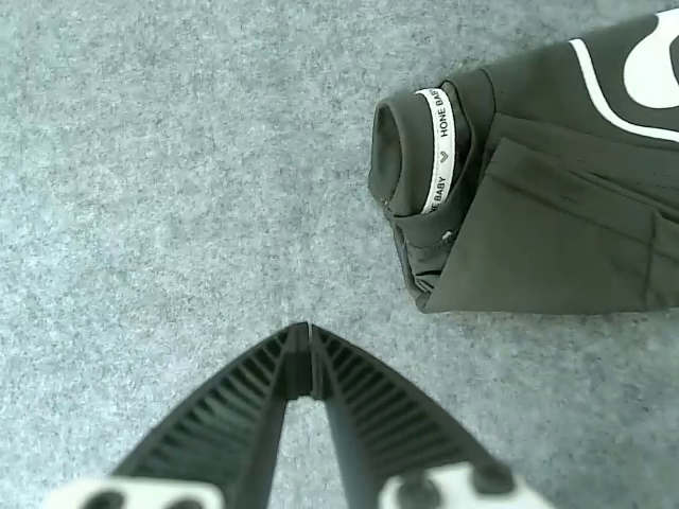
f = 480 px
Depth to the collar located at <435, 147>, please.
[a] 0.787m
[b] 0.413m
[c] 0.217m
c
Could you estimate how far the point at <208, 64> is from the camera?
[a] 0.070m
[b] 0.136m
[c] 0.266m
c
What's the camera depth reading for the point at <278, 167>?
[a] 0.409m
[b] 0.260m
b
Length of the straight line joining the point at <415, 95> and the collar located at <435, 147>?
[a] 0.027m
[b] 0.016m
a
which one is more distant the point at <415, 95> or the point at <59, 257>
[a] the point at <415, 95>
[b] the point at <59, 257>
b
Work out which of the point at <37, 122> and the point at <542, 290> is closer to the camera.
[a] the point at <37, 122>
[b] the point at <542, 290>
b
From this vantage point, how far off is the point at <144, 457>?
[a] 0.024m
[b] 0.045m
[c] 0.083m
c
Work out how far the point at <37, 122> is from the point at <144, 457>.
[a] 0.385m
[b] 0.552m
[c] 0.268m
c
